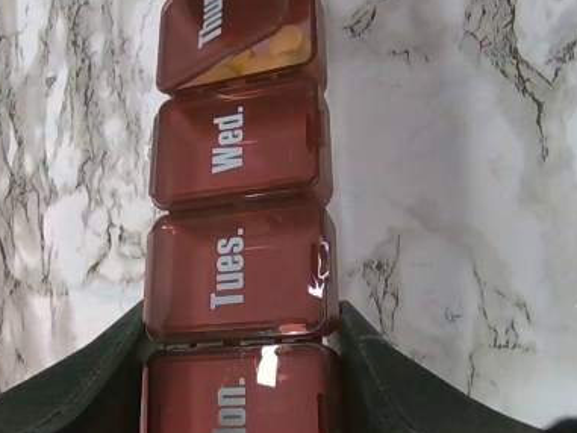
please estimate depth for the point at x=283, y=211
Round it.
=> 12 cm
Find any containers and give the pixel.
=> x=240, y=280
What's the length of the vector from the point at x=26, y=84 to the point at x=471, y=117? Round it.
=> 21 cm
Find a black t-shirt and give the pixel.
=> not in view
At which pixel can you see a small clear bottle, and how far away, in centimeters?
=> not in frame
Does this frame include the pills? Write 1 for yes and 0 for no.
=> 1
